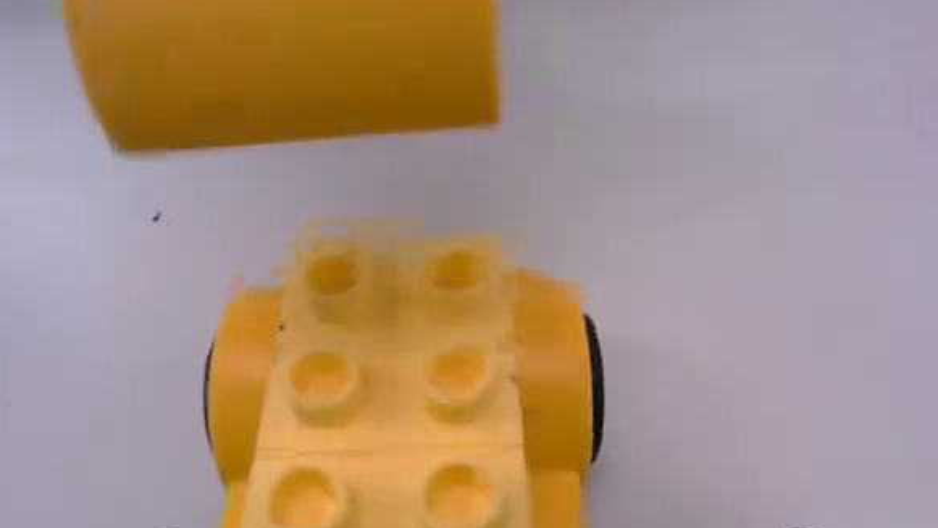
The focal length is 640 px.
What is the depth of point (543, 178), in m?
0.167
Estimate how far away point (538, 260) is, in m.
0.148
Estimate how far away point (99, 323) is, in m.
0.136
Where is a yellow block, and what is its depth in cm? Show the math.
Position in the image: (209, 42)
Edge pixels: (73, 46), (494, 46)
Apparent size = 494 - 73 = 421 px
Physical size ≈ 3.2 cm
Depth = focal length · physical size / apparent size = 640 · 3.2 / 421 = 4.9 cm
